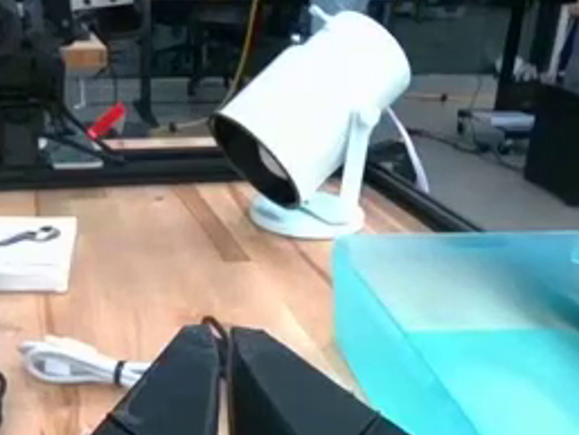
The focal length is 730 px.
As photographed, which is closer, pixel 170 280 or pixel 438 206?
pixel 170 280

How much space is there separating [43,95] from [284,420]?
686 millimetres

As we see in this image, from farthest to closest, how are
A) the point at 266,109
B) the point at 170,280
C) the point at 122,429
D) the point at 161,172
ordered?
the point at 161,172 > the point at 266,109 > the point at 170,280 > the point at 122,429

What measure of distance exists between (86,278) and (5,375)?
0.139m

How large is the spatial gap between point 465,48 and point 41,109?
14.956 feet

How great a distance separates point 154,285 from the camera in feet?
1.761

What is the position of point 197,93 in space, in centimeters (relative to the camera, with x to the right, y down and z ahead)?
(-56.1, -73.7, 436.2)

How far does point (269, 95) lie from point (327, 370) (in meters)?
0.254

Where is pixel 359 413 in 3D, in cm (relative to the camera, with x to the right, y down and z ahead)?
(0.7, 2.1, 7.9)

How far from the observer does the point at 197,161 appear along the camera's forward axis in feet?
2.561

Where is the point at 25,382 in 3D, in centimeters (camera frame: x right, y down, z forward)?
(-15.2, 9.5, 40.3)

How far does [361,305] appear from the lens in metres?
0.433

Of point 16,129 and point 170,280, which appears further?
point 16,129

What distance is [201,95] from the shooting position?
4.369 metres

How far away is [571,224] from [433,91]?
2156mm

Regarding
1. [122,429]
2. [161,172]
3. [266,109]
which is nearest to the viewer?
[122,429]

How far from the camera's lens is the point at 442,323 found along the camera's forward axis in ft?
1.692

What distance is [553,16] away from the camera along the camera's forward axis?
4115 millimetres

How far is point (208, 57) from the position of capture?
4.269m

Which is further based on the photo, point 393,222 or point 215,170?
point 215,170

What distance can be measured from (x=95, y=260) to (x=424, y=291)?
0.250 metres

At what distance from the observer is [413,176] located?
79.7 centimetres

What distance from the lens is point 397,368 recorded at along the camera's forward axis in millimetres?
390
